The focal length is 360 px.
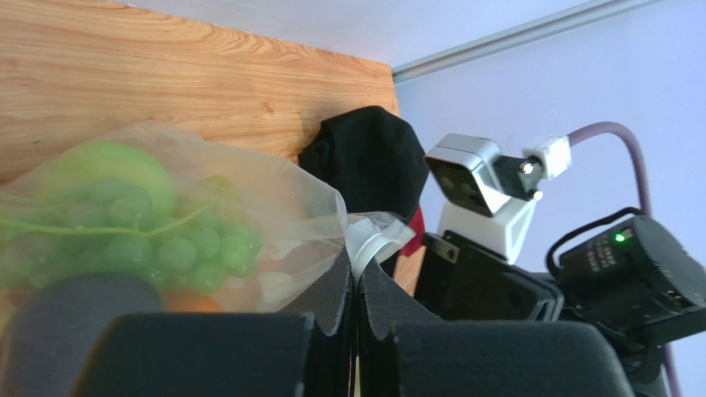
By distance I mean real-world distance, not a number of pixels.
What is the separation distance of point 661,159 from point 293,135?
2.060 feet

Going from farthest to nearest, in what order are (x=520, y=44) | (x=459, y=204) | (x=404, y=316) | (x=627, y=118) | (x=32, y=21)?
(x=520, y=44)
(x=627, y=118)
(x=32, y=21)
(x=459, y=204)
(x=404, y=316)

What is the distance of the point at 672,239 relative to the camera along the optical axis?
0.200 metres

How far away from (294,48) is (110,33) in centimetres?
24.1

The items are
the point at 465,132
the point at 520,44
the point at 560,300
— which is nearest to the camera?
the point at 560,300

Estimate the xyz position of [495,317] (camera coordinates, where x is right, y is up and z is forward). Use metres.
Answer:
(0.067, -0.057, 0.175)

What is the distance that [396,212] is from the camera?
0.484 m

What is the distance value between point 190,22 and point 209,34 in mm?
22

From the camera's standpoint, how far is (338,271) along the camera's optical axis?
0.354ft

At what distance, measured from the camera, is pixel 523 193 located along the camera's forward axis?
189 millimetres

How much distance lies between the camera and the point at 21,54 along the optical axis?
23.7cm

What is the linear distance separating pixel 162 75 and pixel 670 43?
2.447 feet

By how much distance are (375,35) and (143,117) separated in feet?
1.209

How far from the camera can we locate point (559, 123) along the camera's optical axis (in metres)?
0.678

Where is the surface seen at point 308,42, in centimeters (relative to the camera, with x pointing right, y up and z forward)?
(-6.9, 22.2, 49.7)

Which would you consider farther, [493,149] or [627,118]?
[627,118]

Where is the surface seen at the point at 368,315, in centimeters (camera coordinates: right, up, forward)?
(0.2, -2.4, 7.6)

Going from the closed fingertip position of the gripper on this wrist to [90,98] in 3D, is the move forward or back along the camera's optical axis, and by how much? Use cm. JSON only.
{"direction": "forward", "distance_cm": 11.9}

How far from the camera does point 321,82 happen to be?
52.9cm

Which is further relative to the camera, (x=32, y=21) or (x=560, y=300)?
(x=32, y=21)

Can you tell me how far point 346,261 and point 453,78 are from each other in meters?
0.725

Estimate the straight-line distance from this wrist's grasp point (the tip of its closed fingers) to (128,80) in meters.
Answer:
0.266

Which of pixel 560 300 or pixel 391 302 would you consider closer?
pixel 391 302

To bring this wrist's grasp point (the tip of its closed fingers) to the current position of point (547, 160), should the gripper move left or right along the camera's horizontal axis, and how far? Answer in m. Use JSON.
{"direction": "right", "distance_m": 0.100}

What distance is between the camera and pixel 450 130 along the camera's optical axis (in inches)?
30.70

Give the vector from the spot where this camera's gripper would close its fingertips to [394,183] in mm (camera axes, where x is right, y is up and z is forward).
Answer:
(49, 43, 324)

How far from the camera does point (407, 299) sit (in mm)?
88
